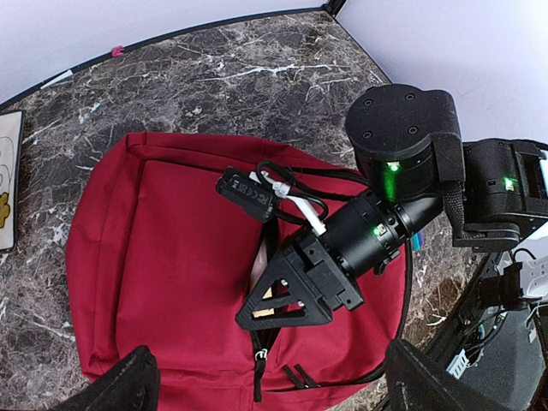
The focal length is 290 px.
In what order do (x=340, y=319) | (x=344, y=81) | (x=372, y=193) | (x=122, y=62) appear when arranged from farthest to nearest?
(x=344, y=81), (x=122, y=62), (x=340, y=319), (x=372, y=193)

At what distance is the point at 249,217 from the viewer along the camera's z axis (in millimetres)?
325

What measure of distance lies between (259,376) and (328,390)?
0.112 m

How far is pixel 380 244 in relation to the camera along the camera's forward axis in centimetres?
20.9

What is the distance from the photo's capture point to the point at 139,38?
1.452ft

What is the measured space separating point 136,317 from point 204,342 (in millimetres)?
75

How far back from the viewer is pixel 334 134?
489mm

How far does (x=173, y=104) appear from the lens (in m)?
0.410

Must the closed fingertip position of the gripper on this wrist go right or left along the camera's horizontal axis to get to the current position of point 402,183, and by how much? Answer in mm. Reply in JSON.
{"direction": "right", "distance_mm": 81}

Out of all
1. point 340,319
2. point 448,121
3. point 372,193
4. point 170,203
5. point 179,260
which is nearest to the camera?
point 448,121

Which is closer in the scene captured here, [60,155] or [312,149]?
[60,155]

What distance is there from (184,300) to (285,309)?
0.104 meters

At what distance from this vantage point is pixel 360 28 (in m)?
0.651

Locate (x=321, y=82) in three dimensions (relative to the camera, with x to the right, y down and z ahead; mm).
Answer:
(105, -237, 522)

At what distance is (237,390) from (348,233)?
0.749ft

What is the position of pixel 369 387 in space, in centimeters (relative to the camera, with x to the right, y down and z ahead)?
(15.5, 27.2, 36.7)

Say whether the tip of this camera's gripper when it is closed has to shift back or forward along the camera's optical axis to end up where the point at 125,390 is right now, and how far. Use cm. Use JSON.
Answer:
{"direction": "back", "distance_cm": 2.6}

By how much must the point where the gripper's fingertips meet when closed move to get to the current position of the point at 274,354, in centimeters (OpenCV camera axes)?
(0.6, 11.3, 21.2)

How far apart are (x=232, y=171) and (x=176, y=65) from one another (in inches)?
12.14

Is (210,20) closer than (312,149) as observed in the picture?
No

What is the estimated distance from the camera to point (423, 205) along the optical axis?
19.9 centimetres

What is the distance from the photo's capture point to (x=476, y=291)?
18.98 inches

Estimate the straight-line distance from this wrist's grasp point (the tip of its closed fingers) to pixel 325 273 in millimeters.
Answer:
110

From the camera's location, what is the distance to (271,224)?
13.31 inches

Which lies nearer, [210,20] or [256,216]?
[256,216]

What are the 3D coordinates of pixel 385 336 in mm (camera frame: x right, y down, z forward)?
(150, 164, 324)

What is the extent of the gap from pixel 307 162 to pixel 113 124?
0.929 ft
